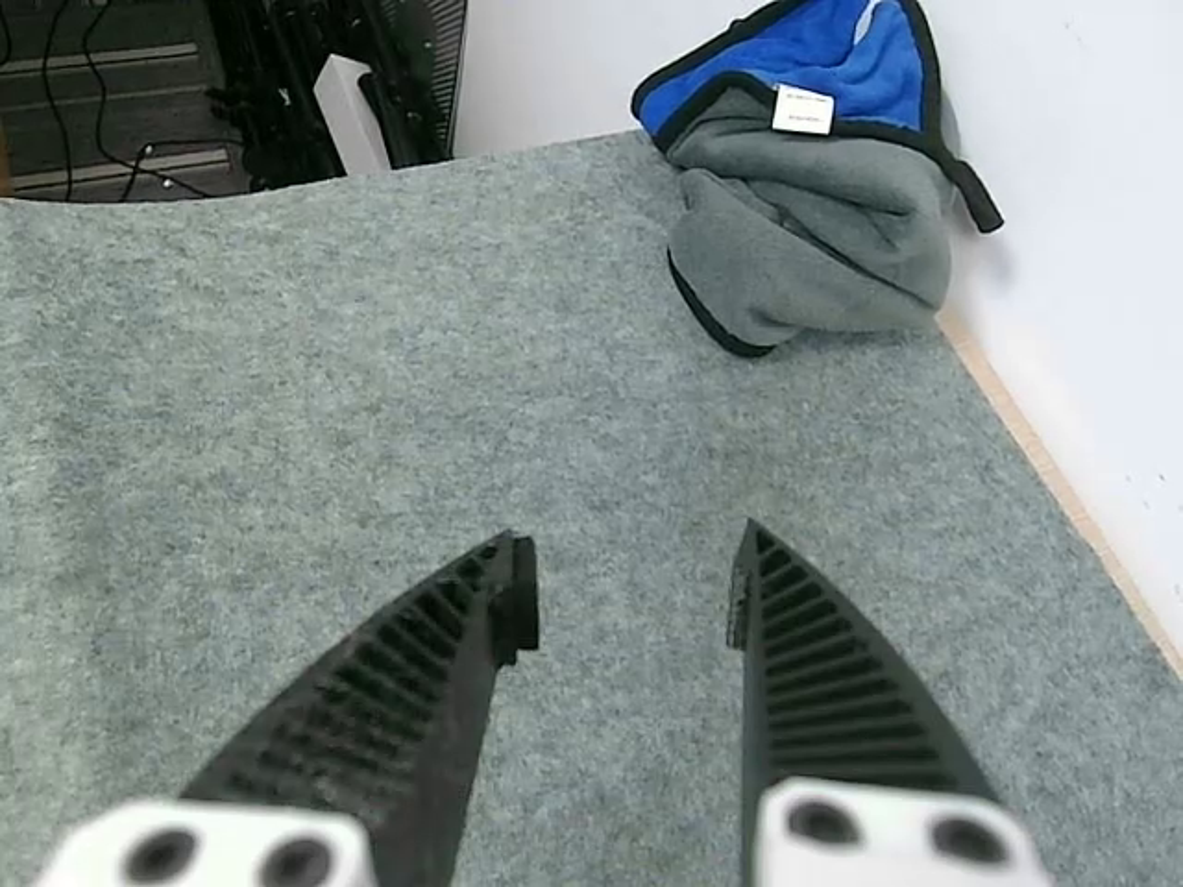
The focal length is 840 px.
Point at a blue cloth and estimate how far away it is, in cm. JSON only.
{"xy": [810, 50], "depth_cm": 36.4}
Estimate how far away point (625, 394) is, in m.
0.362
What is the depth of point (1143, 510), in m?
0.357
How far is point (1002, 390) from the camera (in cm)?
39.1
